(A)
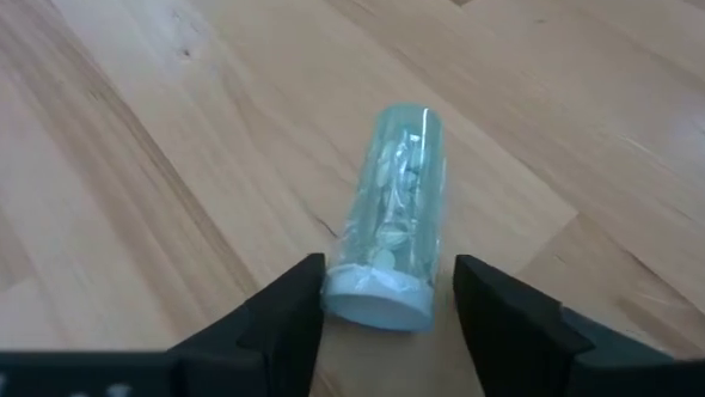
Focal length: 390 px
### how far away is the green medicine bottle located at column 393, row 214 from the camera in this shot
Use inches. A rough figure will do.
~4 inches

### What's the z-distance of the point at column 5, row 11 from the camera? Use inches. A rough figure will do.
~7 inches

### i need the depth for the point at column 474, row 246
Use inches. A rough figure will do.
~5 inches

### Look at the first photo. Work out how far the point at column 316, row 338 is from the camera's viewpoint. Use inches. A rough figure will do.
~4 inches

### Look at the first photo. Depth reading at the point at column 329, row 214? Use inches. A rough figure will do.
~5 inches

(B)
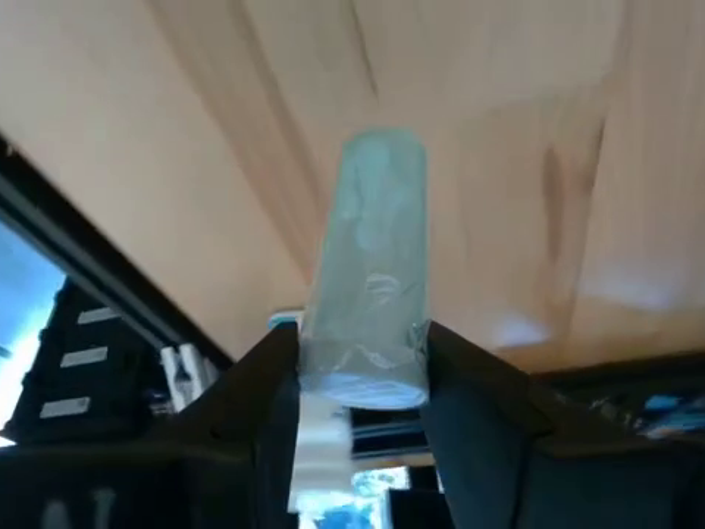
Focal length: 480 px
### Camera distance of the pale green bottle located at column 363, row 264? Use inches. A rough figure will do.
~4 inches

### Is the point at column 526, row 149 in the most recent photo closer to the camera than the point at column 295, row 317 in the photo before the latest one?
no

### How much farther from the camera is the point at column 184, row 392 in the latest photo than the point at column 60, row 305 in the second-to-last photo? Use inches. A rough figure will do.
6 inches

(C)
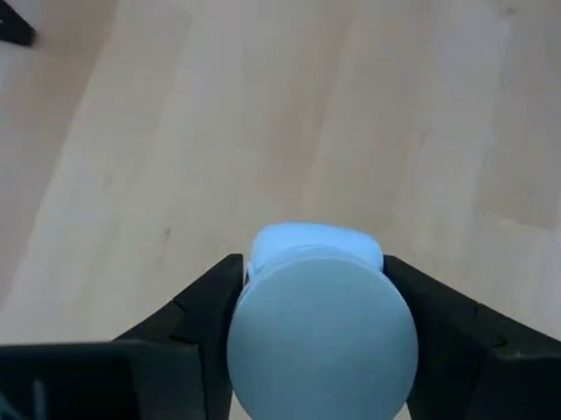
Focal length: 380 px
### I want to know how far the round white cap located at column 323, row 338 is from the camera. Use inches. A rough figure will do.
~3 inches

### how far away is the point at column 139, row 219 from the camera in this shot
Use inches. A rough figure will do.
~8 inches

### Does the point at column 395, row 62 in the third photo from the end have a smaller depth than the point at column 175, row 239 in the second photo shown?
yes

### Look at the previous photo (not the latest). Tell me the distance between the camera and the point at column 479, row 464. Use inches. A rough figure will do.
~3 inches

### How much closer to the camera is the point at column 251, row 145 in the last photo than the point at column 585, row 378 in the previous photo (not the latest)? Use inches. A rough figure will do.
3 inches

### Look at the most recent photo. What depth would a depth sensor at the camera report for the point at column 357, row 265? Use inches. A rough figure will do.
~3 inches

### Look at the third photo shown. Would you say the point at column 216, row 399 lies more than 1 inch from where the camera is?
yes

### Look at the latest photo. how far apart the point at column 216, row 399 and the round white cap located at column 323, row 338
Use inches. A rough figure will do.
~1 inch

